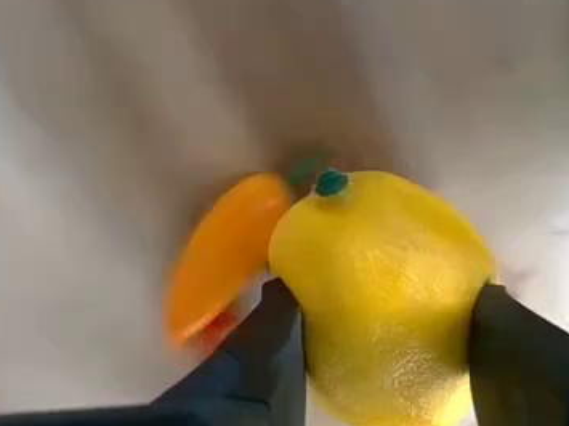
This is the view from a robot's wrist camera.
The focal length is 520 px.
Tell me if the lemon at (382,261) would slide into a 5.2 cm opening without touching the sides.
Yes
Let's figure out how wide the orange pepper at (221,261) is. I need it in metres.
0.016 m
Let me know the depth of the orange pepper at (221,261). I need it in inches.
4.4 in
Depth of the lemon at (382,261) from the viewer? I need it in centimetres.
9.3 cm
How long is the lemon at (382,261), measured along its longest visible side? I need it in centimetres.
5.0 cm
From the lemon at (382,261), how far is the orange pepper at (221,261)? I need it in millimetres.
39 mm
